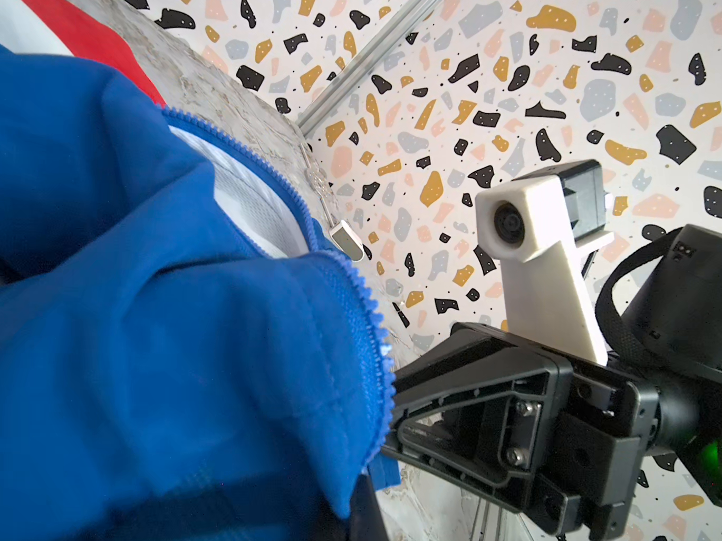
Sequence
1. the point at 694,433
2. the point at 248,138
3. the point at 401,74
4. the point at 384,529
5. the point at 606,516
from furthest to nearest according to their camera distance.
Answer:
the point at 401,74
the point at 248,138
the point at 694,433
the point at 606,516
the point at 384,529

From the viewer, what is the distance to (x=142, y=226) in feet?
0.265

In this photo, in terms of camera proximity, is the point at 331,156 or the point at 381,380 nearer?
the point at 381,380

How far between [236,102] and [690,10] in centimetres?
72.2

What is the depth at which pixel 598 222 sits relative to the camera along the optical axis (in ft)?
0.534

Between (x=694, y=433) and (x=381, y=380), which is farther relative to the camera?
(x=694, y=433)

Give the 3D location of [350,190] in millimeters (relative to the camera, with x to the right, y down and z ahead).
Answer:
(-25, -156, 775)

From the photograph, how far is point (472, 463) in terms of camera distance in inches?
6.13

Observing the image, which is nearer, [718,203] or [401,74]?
[718,203]

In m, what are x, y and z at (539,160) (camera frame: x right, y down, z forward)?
(0.318, -0.181, 0.669)

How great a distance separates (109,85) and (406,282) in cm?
64.6

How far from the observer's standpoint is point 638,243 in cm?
61.5

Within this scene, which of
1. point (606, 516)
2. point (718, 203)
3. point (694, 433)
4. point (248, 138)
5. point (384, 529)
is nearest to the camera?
point (384, 529)

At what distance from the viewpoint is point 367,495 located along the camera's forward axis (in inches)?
3.16

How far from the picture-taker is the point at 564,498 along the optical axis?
0.138 meters

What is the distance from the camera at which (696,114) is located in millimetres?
604

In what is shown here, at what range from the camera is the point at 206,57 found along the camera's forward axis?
1.882ft

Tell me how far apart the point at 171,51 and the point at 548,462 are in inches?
21.88

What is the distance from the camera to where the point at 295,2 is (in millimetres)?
591

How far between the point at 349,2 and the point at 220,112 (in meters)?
0.336

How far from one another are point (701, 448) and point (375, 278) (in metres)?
0.532

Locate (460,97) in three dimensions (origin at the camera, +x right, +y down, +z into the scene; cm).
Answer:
(18.9, -30.8, 71.8)

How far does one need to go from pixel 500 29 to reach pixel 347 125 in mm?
325
